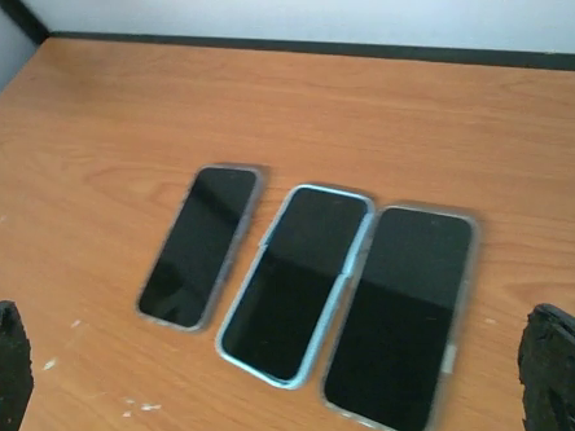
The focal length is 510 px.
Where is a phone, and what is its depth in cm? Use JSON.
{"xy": [272, 330], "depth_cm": 36.1}
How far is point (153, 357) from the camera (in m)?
0.399
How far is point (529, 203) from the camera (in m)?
0.353
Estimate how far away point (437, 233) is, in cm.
35.5
